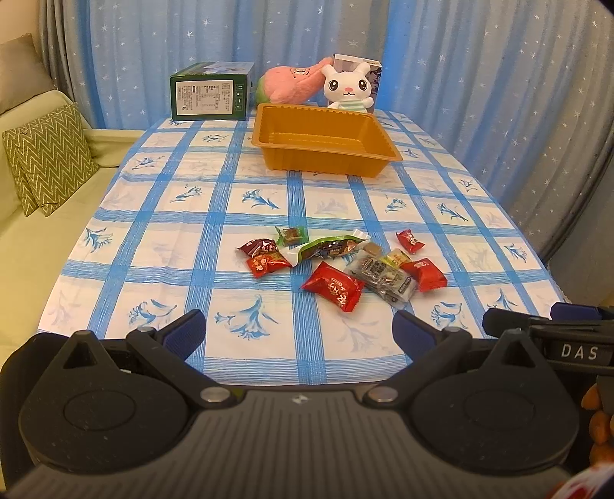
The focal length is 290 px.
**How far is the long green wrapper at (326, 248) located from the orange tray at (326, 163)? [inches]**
About 8.4 inches

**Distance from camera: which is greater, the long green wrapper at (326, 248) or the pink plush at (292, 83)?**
The pink plush

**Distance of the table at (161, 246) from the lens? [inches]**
About 14.0 inches

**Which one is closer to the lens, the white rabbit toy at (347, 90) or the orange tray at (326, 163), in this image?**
The orange tray

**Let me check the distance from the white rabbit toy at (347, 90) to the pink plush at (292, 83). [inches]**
About 6.3 inches

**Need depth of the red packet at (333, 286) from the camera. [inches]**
About 12.1 inches

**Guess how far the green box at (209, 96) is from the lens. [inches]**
About 25.1 inches

